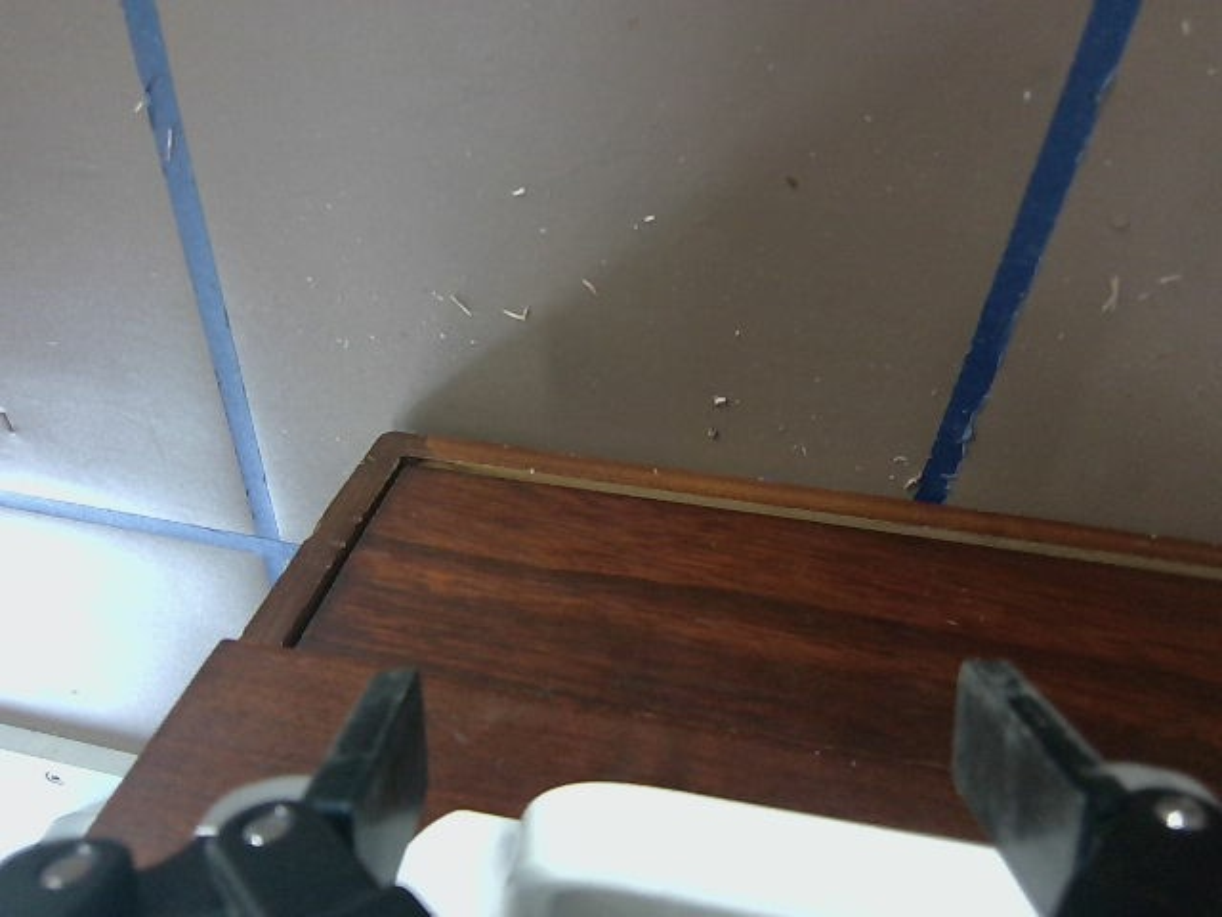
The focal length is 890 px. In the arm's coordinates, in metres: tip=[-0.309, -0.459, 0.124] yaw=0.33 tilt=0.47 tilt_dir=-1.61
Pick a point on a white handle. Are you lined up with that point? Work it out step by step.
White handle: at (764, 849)
Going straight down, the gripper lands at: (750, 328)
Offset right in the picture ≈ 0.017 m
Offset up in the picture ≈ -0.044 m
Picture right, in the arm's axes = (cos(yaw), sin(yaw)) = (cos(0.33), sin(0.33)) = (0.946, 0.324)
Picture up, in the arm's axes = (-sin(yaw), cos(yaw)) = (-0.324, 0.946)
Move = offset right × picture right + offset up × picture up = 0.017 × (0.946, 0.324) + (-0.044) × (-0.324, 0.946) = (0.030, -0.036) m
Goal = tip + move = (-0.309, -0.459) + (0.030, -0.036) = (-0.279, -0.495) m
Distance to move = √(0.030² + (-0.036)²) = 0.047 m
Lined up (within 0.02 m)? 0.047 ≥ 0.02, so no
